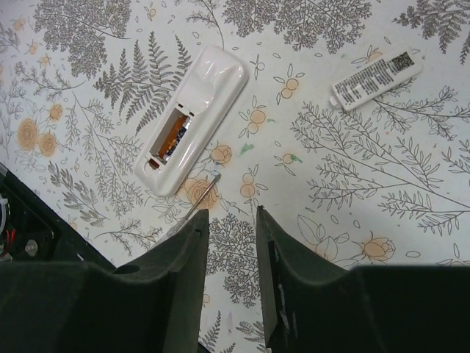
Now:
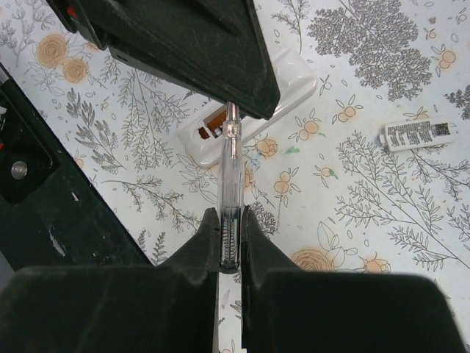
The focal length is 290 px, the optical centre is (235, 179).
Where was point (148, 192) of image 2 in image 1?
[133, 235]
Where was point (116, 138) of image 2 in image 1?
[94, 193]
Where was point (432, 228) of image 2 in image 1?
[430, 182]
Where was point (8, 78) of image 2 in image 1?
[7, 170]
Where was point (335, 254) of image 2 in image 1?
[326, 246]
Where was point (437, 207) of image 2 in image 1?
[428, 156]
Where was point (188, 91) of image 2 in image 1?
[137, 126]
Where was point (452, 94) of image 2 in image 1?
[403, 15]
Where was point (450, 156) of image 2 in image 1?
[424, 89]
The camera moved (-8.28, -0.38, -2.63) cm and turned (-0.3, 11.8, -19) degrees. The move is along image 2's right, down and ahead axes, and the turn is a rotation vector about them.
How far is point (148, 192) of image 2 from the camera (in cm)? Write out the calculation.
Match in image 1: (133, 235)
Lens distortion: small
Corrected for the turn = (133, 235) rotated by (0.3, -11.8, 19) degrees = (46, 189)
Shift in x = 46 - 148 = -102 px
Pixels from centre = 46 - 235 = -189 px
Depth = (focal length * move right - pixels from centre * move ahead) / shift = (290 * (-8.28) - (-189) * (-2.63)) / (-102) = (-2401.2 - 497.07) / (-102) = -2898.27 / (-102) = 28.4 cm
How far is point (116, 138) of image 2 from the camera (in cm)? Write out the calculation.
Match in image 1: (94, 193)
Lens distortion: small
Corrected for the turn = (94, 193) rotated by (0.3, -11.8, 19) degrees = (16, 130)
Shift in x = 16 - 116 = -100 px
Pixels from centre = 16 - 235 = -219 px
Depth = (focal length * move right - pixels from centre * move ahead) / shift = (290 * (-8.28) - (-219) * (-2.63)) / (-100) = (-2401.2 - 575.97) / (-100) = -2977.17 / (-100) = 29.8 cm
